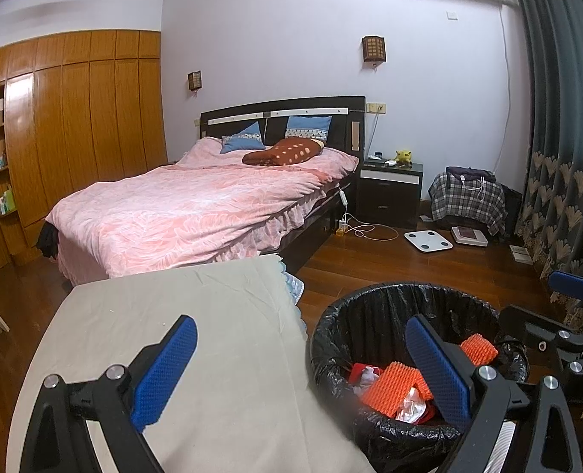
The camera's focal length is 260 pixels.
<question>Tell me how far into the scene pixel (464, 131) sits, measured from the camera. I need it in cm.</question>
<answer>168.5 cm</answer>
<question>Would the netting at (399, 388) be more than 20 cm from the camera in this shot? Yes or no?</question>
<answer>yes</answer>
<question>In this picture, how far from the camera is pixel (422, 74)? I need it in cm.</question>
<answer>167.1 cm</answer>
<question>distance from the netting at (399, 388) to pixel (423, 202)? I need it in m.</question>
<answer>1.997 m</answer>
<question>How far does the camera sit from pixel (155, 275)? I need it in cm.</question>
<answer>57.1 cm</answer>
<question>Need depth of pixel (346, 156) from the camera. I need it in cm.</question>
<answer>208.6 cm</answer>
